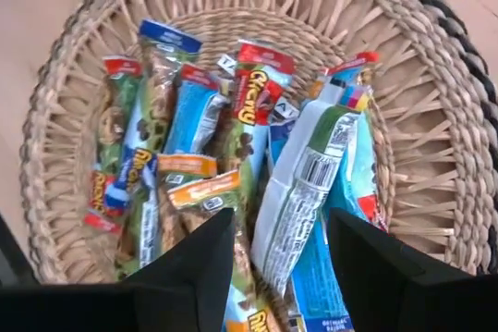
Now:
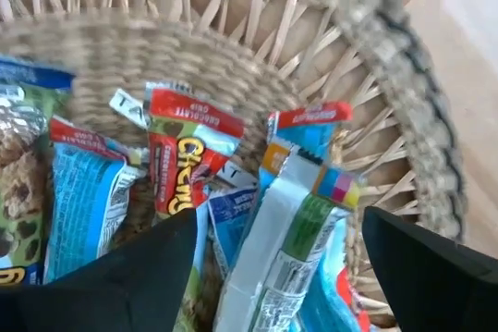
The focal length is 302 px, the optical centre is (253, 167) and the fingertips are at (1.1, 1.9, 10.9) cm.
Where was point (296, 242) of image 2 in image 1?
[317, 137]
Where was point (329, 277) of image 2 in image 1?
[350, 188]
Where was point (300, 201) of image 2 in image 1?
[325, 109]
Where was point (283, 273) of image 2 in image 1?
[307, 164]
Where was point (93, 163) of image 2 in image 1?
[200, 88]
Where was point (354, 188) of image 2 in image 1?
[364, 96]
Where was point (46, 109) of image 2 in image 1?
[182, 59]
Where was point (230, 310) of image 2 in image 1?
[269, 197]
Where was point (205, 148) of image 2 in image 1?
[268, 79]
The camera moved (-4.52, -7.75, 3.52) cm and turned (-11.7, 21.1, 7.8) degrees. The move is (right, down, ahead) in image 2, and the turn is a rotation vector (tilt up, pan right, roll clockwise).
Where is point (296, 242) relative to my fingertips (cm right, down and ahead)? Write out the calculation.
In image 1: (317, 137)
Lens distortion: small
With the camera's turn undone = (317, 137) rotated by (11.7, -21.1, -7.8) degrees = (195, 71)
Parallax in y = 71 - 242 = -171 px
Pixels from centre = 71 - 167 = -96 px
Depth = (focal length × move down - pixels from centre × move ahead) / parallax = (302 × (-7.75) - (-96) × 3.52) / (-171) = (-2340.5 - (-337.92)) / (-171) = -2002.58 / (-171) = 11.7 cm
Right of the camera = (x - centre x) × depth / focal length = (296 - 253) × 11.7 / 302 = 1.7 cm
Down from the camera = (y - centre y) × depth / focal length = (242 - 167) × 11.7 / 302 = 2.9 cm
Offset = (right, down, depth) - fingertips = (1.7, 2.9, 11.7) - (1.1, 1.9, 10.9) = (0.6, 1.0, 0.8) cm
Is that point where the fingertips would close? maybe
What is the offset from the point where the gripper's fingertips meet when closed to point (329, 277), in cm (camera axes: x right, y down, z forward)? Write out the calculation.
In image 1: (350, 188)
Lens distortion: small
With the camera's turn undone = (350, 188) rotated by (11.7, -21.1, -7.8) degrees = (234, 121)
Parallax in y = 121 - 277 = -156 px
Pixels from centre = 121 - 167 = -46 px
Depth = (focal length × move down - pixels from centre × move ahead) / parallax = (302 × (-7.75) - (-46) × 3.52) / (-156) = (-2340.5 - (-161.92)) / (-156) = -2178.58 / (-156) = 14.0 cm
Right of the camera = (x - centre x) × depth / focal length = (329 - 253) × 14.0 / 302 = 3.5 cm
Down from the camera = (y - centre y) × depth / focal length = (277 - 167) × 14.0 / 302 = 5.1 cm
Offset = (right, down, depth) - fingertips = (3.5, 5.1, 14.0) - (1.1, 1.9, 10.9) = (2.4, 3.2, 3.1) cm
Is that point where the fingertips would close? no
